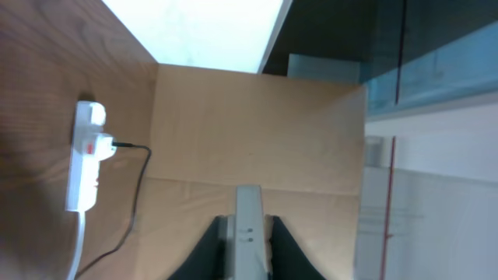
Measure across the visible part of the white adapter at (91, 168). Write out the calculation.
Actual size ≈ 21.1 cm
Endpoints: (87, 210), (98, 103)
Size in pixels = sqrt((98 - 87)^2 + (210 - 103)^2) = 108 px
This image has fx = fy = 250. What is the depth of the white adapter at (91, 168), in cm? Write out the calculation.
Distance = focal length * actual size / size in pixels = 250 * 21.1 / 108 = 48.8 cm
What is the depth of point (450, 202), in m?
2.228
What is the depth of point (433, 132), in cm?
223.7
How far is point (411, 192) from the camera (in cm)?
274.3
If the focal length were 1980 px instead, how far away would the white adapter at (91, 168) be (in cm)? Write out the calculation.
Distance = focal length * actual size / size in pixels = 1980 * 21.1 / 108 = 386.8 cm
